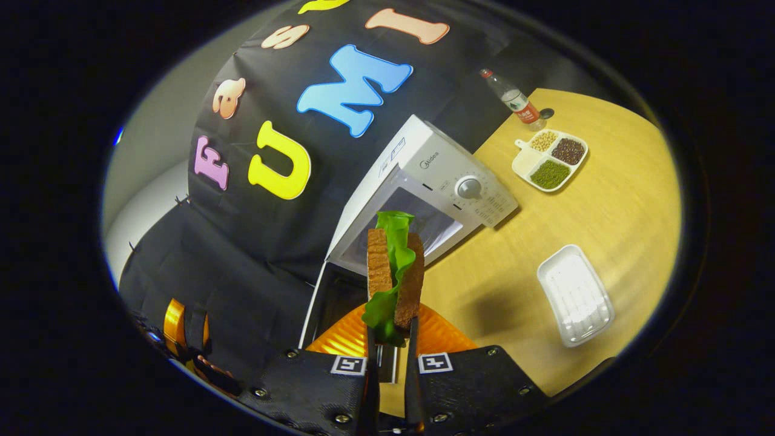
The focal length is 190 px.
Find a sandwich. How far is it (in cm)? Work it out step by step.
Pixel: (399, 258)
Opposite edges: (367, 276), (422, 280)
Apparent size = √((422 - 367)² + (280 - 276)²) = 55 px
True size ≈ 3.5 cm
Depth = focal length · true size / apparent size = 190 · 3.5 / 55 = 12.1 cm
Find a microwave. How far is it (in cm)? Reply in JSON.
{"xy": [426, 180], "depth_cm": 29.2}
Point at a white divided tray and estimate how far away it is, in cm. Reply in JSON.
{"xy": [531, 158], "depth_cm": 32.5}
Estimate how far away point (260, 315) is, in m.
0.793
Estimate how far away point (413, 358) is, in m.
0.063
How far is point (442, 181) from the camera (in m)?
0.292
